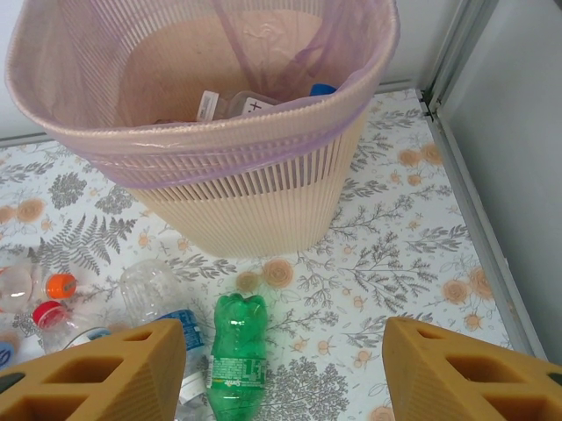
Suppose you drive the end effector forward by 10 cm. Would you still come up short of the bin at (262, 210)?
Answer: yes
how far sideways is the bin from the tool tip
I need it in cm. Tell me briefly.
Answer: Maybe 1.7 cm left.
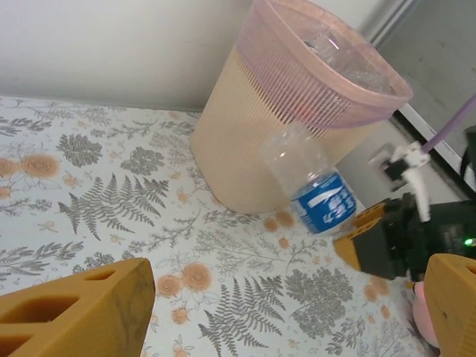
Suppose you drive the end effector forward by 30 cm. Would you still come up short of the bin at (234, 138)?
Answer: yes
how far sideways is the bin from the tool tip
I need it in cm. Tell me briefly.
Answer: Maybe 7.7 cm left.
